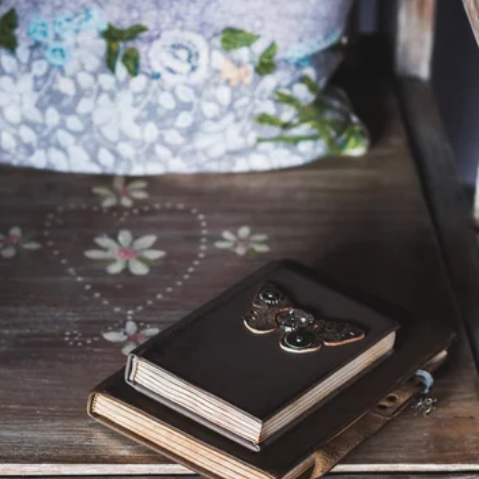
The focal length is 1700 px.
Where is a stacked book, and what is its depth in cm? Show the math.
Location: (271, 381)
Endpoints: (97, 419), (451, 338)
Apparent size = √((451 − 97)² + (419 − 338)²) = 363 px
True size ≈ 22.8 cm
Distance from the camera = focal length × true size ÷ apparent size = 1700 × 22.8 ÷ 363 = 106.8 cm
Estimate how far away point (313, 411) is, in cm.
105.4
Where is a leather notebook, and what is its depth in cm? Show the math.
Location: (295, 438)
Endpoints: (97, 419), (442, 359)
Apparent size = √((442 − 97)² + (419 − 359)²) = 350 px
True size ≈ 21.7 cm
Distance from the camera = focal length × true size ÷ apparent size = 1700 × 21.7 ÷ 350 = 105.4 cm
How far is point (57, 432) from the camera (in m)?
1.083
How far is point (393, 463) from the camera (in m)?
1.063
